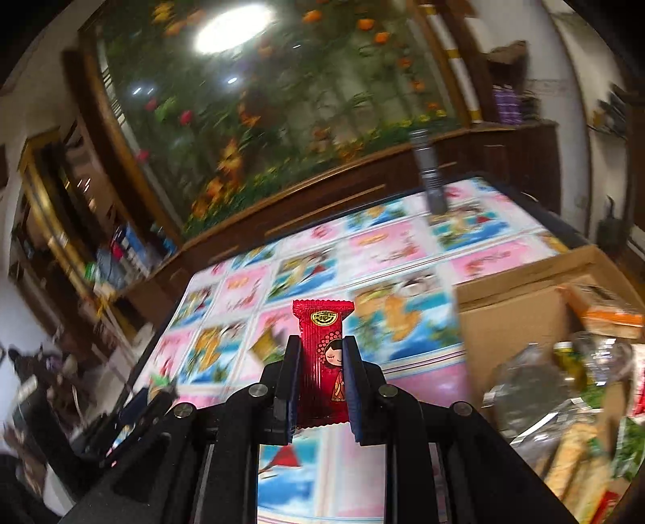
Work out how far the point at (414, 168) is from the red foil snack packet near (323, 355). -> 1.233 metres.
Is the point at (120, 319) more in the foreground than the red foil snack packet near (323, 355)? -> No.
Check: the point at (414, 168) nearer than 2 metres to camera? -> Yes.
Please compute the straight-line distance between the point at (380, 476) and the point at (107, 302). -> 2.129 metres.
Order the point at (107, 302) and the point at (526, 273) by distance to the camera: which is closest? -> The point at (526, 273).
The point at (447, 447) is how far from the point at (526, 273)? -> 0.214 metres.
